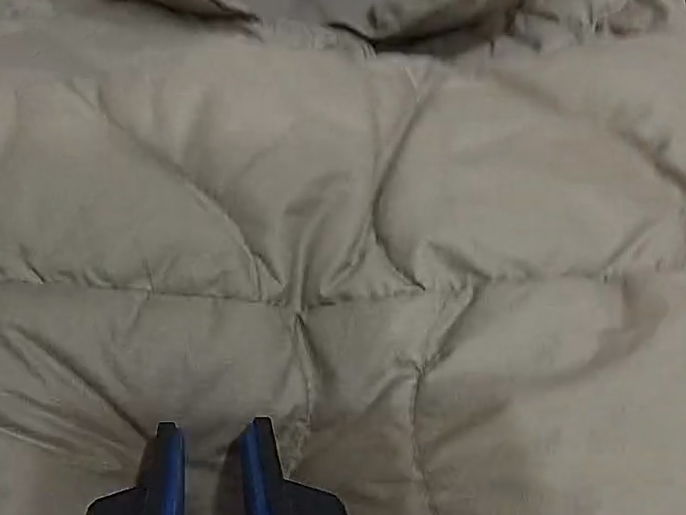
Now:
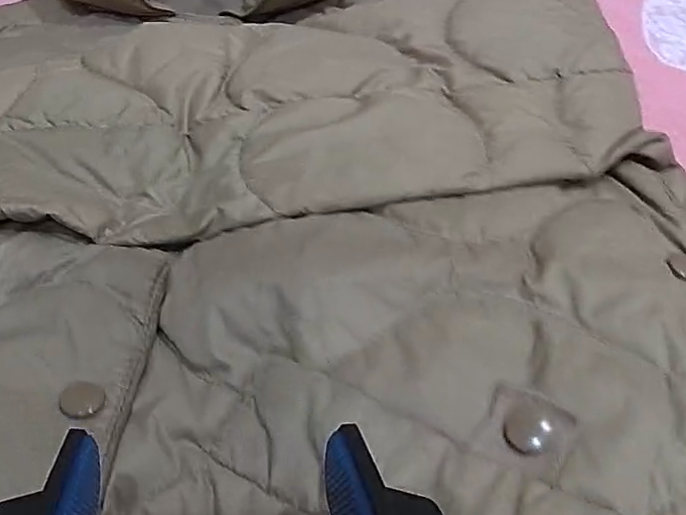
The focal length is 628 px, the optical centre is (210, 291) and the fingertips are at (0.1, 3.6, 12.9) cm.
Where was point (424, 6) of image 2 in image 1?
[667, 79]
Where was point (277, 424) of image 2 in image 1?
out of view
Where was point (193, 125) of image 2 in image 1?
[316, 304]
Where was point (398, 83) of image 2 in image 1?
[673, 254]
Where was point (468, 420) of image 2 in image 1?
out of view
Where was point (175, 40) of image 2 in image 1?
[279, 91]
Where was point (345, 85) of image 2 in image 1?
[591, 248]
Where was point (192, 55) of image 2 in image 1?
[314, 132]
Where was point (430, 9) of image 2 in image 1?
[678, 88]
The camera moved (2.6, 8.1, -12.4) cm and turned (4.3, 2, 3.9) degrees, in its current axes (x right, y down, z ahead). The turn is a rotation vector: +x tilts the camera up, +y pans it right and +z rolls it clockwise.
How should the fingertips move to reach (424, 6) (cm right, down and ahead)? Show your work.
Match in image 1: (667, 79)
Lens distortion: too large to triangulate
Depth: about 28.3 cm
Right of the camera: about 10.9 cm
Down from the camera: about -14.5 cm
Offset = (right, down, depth) - fingertips = (10.9, -14.5, 28.3) - (0.1, 3.6, 12.9) = (10.8, -18.1, 15.4) cm
Would the fingertips close on that exact spot? no
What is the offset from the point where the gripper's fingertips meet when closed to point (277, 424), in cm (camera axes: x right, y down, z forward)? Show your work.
Match in image 1: out of view, so can't triangulate
Depth: about 15.4 cm
Right of the camera = (x - centre x) * depth / focal length = (277 - 210) * 15.4 / 628 = 1.6 cm
Down from the camera = (y - centre y) * depth / focal length = (424 - 291) * 15.4 / 628 = 3.3 cm
Offset = (right, down, depth) - fingertips = (1.6, 3.3, 15.4) - (0.1, 3.6, 12.9) = (1.5, -0.3, 2.5) cm
Would the fingertips close on that exact spot? no
